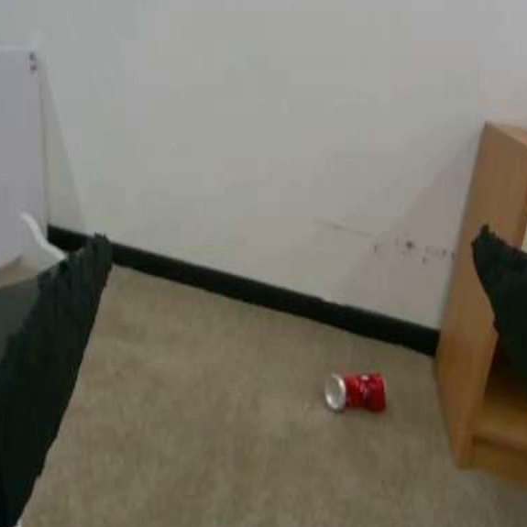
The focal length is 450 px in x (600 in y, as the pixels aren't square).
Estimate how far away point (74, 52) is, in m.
1.127
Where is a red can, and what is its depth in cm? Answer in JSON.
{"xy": [357, 393], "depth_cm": 88.6}
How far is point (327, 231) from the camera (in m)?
1.085
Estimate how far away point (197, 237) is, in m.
1.168
